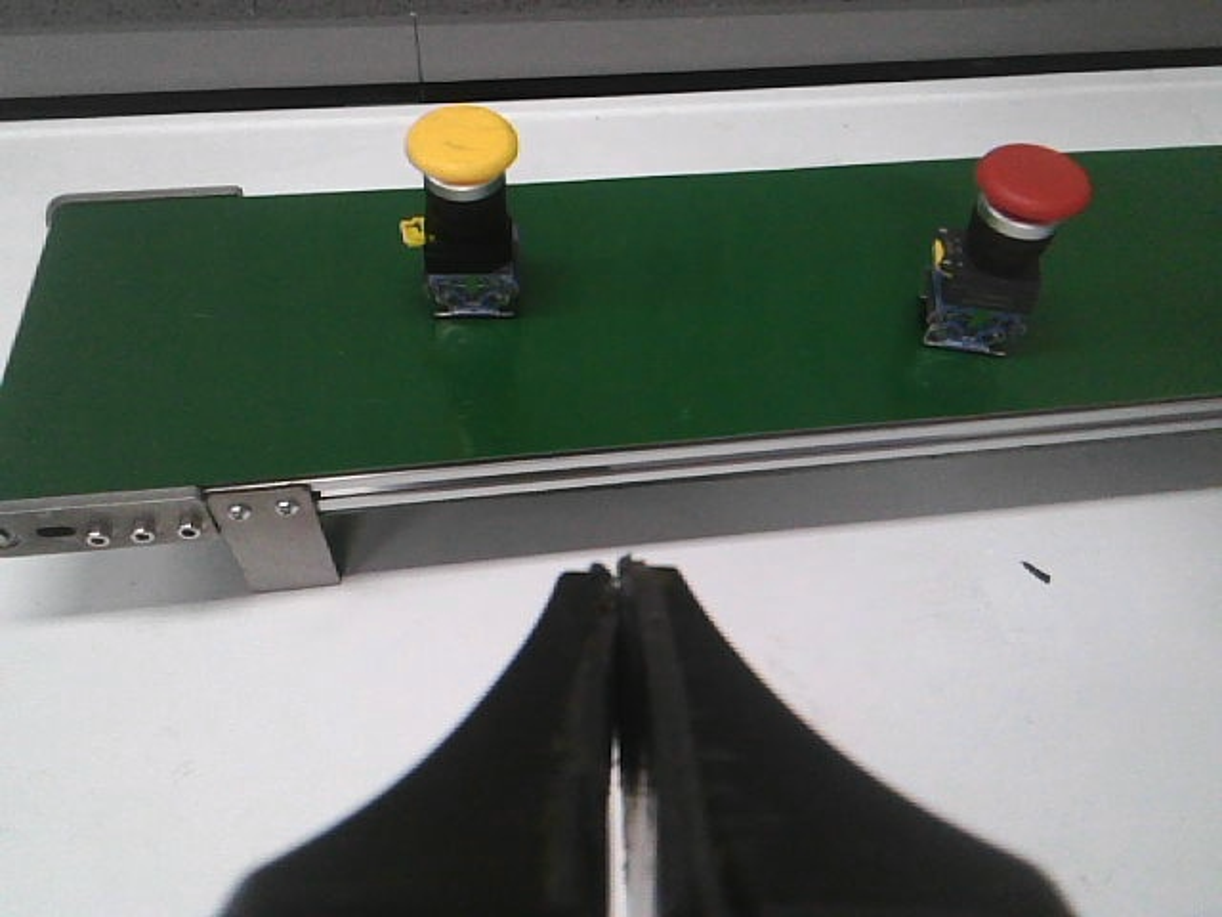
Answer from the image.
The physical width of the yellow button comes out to 3.7 cm.
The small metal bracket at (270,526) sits 33.2 cm from the camera.
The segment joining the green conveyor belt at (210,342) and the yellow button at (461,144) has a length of 12.4 cm.
